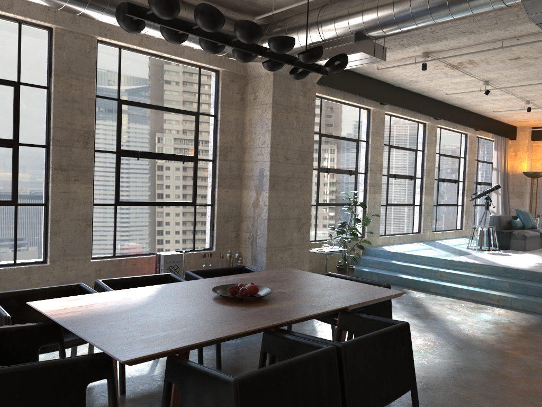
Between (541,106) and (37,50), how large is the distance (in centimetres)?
1051

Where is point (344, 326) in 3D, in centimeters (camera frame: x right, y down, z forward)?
(51, 86, 326)

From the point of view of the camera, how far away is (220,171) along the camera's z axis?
663cm

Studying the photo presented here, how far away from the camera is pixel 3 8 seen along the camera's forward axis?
15.0 ft

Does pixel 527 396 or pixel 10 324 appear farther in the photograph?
pixel 527 396

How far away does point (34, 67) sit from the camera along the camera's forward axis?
492 cm

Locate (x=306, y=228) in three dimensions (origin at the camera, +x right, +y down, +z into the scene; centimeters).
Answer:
(53, 37, 709)

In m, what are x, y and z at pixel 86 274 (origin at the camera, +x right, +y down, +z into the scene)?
(-2.11, 0.81, 5.35)

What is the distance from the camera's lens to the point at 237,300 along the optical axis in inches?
127

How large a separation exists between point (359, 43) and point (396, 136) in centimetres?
519

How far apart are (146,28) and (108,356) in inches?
151

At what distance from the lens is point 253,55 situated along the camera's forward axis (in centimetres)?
349

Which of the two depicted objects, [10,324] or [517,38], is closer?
[10,324]

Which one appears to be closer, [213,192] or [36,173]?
[36,173]

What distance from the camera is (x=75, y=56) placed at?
16.9 feet

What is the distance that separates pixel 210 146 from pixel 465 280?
445 centimetres

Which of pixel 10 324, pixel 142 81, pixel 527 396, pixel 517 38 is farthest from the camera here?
pixel 517 38

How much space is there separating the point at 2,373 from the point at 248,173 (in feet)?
16.5

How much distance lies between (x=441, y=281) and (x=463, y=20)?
419 centimetres

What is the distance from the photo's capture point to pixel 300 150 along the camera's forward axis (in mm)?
6920

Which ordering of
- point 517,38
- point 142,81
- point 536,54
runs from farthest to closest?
point 536,54 → point 517,38 → point 142,81

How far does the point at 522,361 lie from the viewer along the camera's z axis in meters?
4.42

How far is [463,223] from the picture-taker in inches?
487
